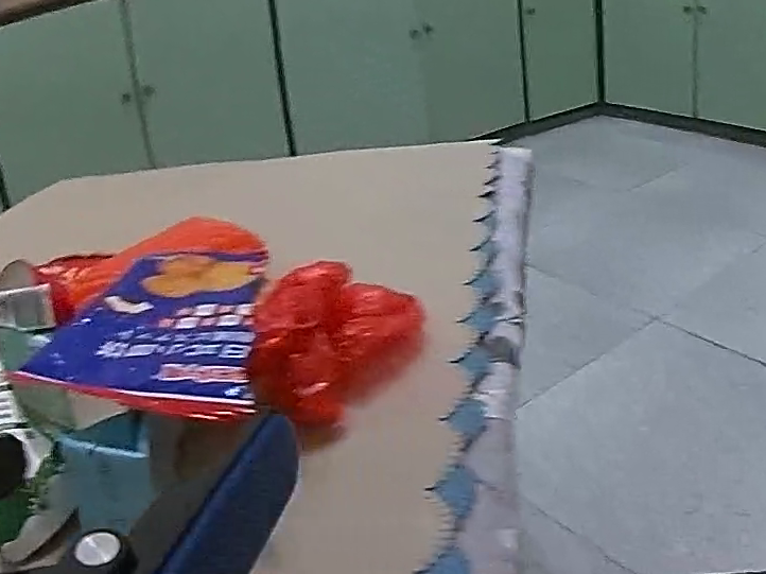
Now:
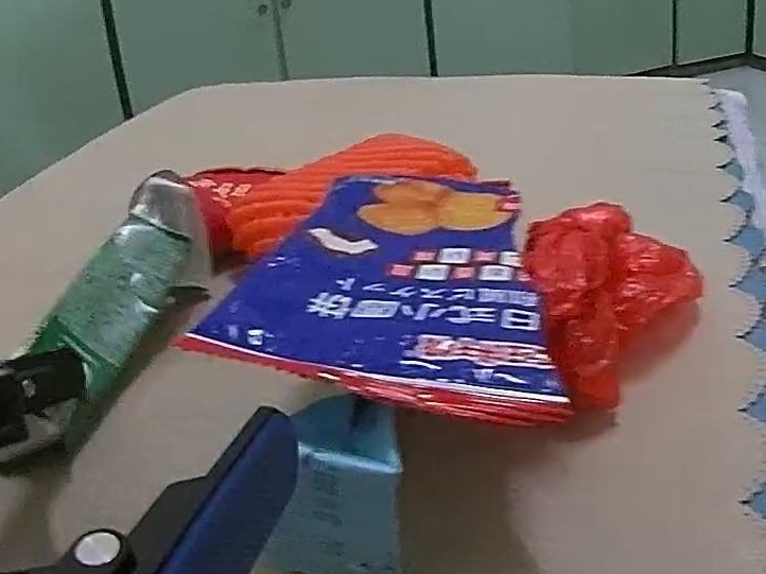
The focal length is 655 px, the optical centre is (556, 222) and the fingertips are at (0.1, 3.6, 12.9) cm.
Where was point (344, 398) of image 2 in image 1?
[126, 414]
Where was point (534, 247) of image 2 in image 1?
[262, 299]
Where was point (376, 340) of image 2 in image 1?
[135, 369]
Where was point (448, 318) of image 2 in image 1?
[186, 353]
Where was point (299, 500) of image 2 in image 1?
[93, 485]
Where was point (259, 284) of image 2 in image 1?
[68, 338]
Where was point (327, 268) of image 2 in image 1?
[115, 324]
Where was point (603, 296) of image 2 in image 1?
[318, 334]
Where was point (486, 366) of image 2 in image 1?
[201, 382]
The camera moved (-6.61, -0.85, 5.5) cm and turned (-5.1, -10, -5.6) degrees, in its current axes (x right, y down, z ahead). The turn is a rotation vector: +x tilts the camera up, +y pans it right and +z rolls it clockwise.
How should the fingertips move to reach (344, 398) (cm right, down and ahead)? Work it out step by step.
Same point in image 1: (126, 414)
Lens distortion: too large to triangulate
Estimated depth ≈ 15.3 cm
Right of the camera ≈ -5.3 cm
Down from the camera ≈ 4.4 cm
Offset = (right, down, depth) − fingertips = (-5.3, 4.4, 15.3) − (0.1, 3.6, 12.9) = (-5.4, 0.8, 2.4) cm
Would closing now pinch that exact spot? no
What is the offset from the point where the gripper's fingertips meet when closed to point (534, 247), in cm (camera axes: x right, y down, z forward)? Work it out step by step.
Same point in image 1: (262, 299)
Lens distortion: too large to triangulate
Estimated depth ≈ 20.4 cm
Right of the camera = (x − centre x) × depth ÷ focal length = (534 − 556) × 20.4 ÷ 655 = -0.7 cm
Down from the camera = (y − centre y) × depth ÷ focal length = (247 − 222) × 20.4 ÷ 655 = 0.8 cm
Offset = (right, down, depth) − fingertips = (-0.7, 0.8, 20.4) − (0.1, 3.6, 12.9) = (-0.8, -2.8, 7.5) cm
Would closing now pinch that exact spot? no
